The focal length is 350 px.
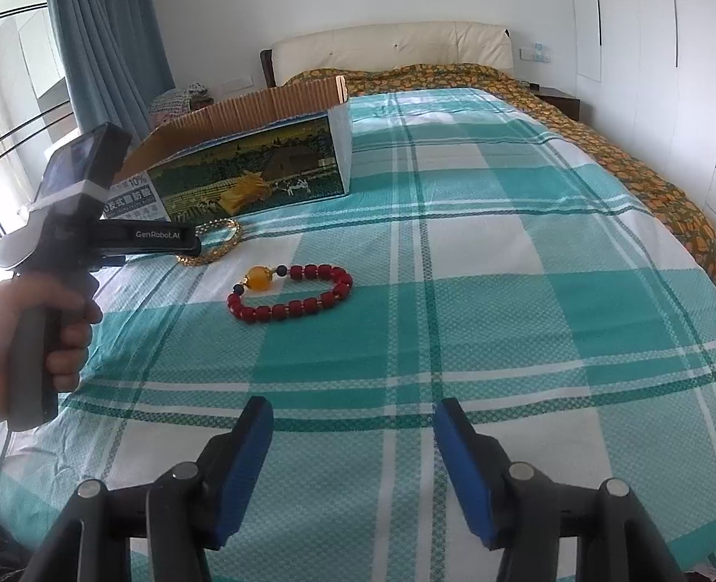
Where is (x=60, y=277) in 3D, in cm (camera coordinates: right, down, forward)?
(-17.1, -1.1, 14.5)

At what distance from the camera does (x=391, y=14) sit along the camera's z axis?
6.141 feet

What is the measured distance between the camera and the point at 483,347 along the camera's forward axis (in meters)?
0.170

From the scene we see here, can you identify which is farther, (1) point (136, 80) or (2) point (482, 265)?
(1) point (136, 80)

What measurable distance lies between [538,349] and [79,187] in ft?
0.944

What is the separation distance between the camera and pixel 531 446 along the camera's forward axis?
0.126m

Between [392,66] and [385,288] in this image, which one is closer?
[385,288]

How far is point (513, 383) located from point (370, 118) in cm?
51.0

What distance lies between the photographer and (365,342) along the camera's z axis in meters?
0.187

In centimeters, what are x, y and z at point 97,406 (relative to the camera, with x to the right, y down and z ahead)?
(-17.6, 7.5, 17.6)

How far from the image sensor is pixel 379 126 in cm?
49.5

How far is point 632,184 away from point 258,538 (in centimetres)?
126.6

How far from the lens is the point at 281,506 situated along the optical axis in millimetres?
124

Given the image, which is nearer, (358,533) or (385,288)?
(358,533)

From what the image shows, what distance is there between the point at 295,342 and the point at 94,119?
6.705 ft

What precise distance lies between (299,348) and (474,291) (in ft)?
0.357

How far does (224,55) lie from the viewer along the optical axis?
2.055 metres

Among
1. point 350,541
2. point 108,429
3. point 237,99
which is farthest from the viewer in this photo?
point 237,99

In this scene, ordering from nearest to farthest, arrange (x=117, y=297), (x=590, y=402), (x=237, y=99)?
(x=590, y=402) < (x=117, y=297) < (x=237, y=99)

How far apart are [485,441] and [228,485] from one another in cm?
6.9

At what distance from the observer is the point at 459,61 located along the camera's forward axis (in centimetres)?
193.3

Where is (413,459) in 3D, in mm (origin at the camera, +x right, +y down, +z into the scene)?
(24, 71, 134)

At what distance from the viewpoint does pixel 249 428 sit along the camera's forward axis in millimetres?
93
